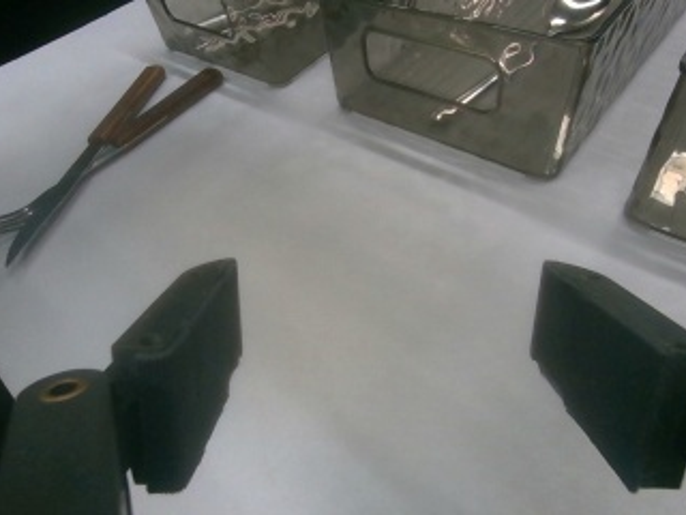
hey which is further back, the spot at 114,228 or the spot at 326,374
Answer in a sentence.
The spot at 114,228 is deeper.
Find the distance between the knife at 63,194 and the camera. Tell me briefly.
Around 29.1 cm.
Please tell me the depth of the spot at 601,78 as seen from the camera. Answer in a sentence.
I'd say 22.3 cm.
Which object lies further away from the lens, the spot at 678,372 or the spot at 294,239? Answer in a sentence.
The spot at 294,239, it's more distant.
closer one? the spot at 112,189 / the spot at 326,346
Answer in a sentence.
It's the spot at 326,346.
